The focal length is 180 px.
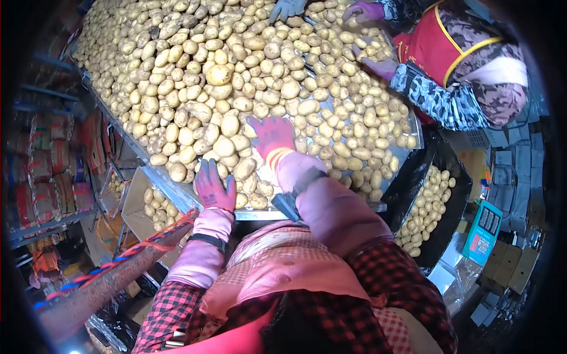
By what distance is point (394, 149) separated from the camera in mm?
540

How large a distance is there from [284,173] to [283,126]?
0.124 m

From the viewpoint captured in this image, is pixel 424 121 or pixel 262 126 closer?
pixel 262 126

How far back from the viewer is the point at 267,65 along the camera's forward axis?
0.438 metres

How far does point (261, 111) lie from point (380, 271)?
17.59 inches

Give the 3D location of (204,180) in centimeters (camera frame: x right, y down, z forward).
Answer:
(-19.9, 0.0, 45.1)

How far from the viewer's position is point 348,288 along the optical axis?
0.164 m

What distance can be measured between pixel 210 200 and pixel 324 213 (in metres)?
0.298

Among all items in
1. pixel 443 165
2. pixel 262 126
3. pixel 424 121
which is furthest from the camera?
pixel 443 165

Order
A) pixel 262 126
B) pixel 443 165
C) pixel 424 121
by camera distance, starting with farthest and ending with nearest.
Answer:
pixel 443 165 > pixel 424 121 > pixel 262 126

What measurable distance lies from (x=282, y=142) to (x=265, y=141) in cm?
3.7

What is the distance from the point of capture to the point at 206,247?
0.348m

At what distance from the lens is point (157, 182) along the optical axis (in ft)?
1.598

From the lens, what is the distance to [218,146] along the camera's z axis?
43.5 cm

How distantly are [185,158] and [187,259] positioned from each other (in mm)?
280

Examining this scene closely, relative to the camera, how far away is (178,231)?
335mm

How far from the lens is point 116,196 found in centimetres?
67.2

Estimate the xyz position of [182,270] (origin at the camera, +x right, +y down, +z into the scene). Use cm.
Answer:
(-18.5, 17.0, 27.8)

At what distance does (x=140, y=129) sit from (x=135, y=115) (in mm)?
48

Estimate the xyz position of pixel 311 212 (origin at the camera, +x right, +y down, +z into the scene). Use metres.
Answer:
(0.056, 0.056, 0.319)

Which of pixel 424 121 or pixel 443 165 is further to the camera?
pixel 443 165

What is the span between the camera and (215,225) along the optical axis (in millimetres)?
398

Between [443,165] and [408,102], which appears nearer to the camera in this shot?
[408,102]
